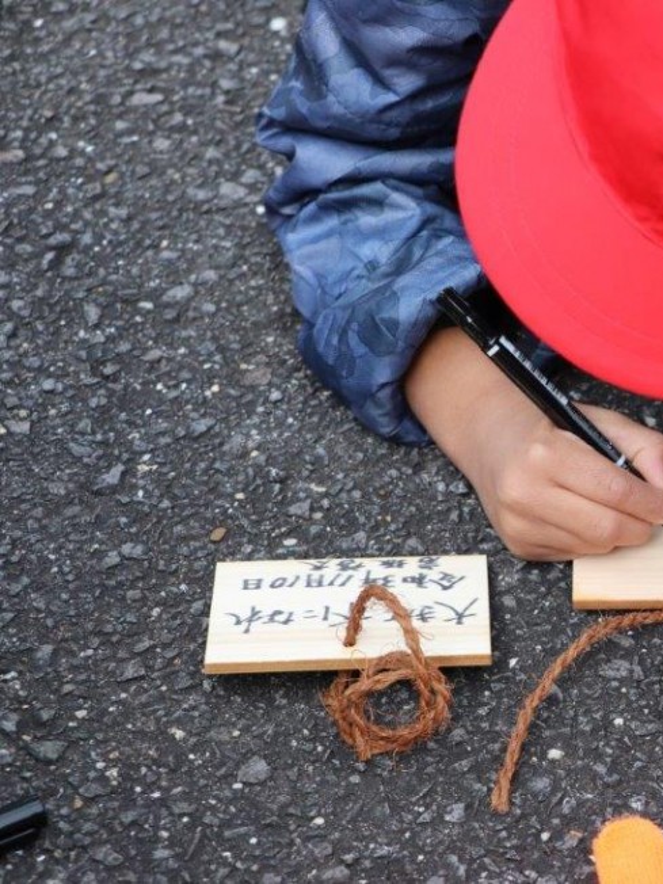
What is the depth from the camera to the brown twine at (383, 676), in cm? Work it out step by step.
Edge pixels: (359, 592), (437, 732)
Physical size parallel to the image plane ≈ 6.0 cm
Size in pixels = sqrt((437 - 359)^2 + (732 - 592)^2) = 160 px
Focal length ≈ 3080 px
Distance from the camera = focal length * physical size / size in pixels = 3080 * 6.0 / 160 = 115.5 cm
